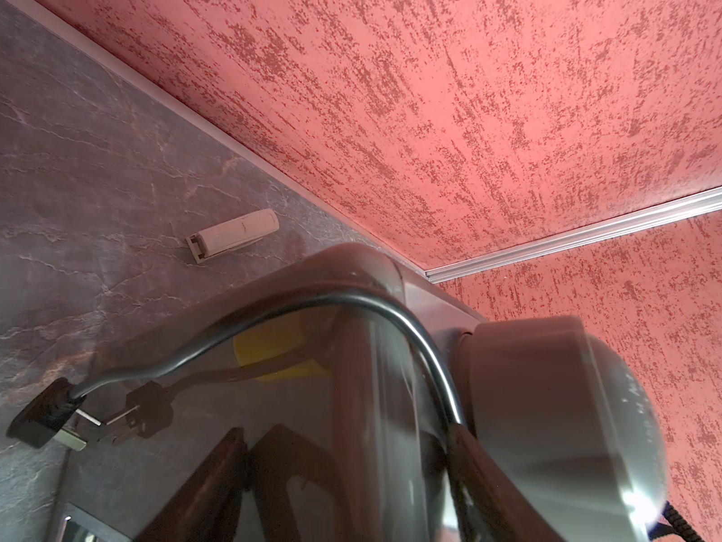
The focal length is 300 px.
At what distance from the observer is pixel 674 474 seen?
2.033ft

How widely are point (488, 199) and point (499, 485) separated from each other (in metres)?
0.624

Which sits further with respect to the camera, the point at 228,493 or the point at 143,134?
the point at 143,134

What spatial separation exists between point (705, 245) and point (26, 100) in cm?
109.5

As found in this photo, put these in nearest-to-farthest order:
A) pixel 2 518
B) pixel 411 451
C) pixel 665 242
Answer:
pixel 411 451 → pixel 2 518 → pixel 665 242

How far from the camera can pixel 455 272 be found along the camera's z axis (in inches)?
37.43

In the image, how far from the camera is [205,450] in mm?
107

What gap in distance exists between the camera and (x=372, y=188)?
1.842ft

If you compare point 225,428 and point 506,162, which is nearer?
point 225,428

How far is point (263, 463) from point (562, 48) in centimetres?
46.0

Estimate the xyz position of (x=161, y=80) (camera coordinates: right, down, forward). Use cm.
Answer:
(-23.9, -21.3, 35.0)

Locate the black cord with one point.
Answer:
(338,296)

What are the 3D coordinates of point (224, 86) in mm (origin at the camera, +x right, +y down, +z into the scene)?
(-169, -211, 362)

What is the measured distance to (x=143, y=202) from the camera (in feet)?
0.964

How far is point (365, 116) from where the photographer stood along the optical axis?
1.355ft

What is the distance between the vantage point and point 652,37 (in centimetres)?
34.4

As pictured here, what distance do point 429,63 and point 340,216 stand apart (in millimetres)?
300

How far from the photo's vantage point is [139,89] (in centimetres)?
31.6
